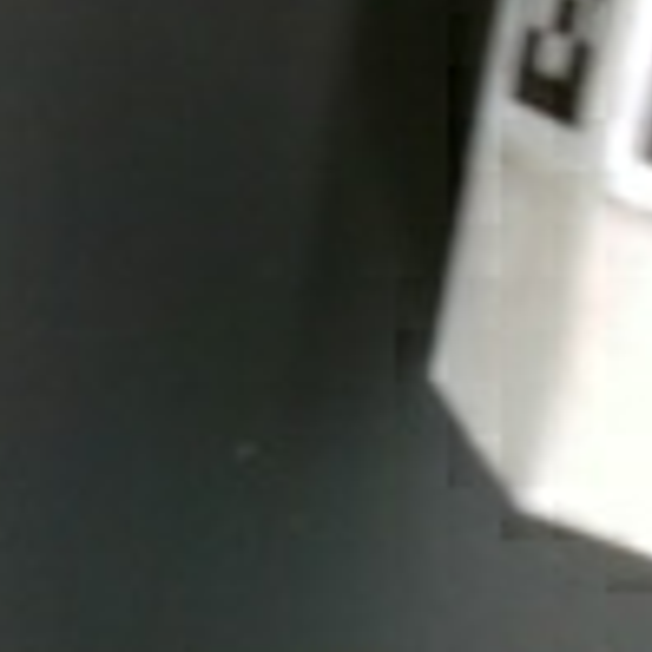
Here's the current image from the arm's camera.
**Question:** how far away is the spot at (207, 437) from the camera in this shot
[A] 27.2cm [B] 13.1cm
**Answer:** B

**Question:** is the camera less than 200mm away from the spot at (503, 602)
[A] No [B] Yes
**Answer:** B

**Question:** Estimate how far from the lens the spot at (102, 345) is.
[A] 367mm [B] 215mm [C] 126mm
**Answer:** C

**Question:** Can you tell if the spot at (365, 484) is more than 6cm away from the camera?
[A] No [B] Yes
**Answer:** B

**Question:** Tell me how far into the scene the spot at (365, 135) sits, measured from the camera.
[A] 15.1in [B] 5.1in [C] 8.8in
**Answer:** B

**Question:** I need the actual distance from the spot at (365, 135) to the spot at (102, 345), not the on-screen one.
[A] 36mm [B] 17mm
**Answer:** A

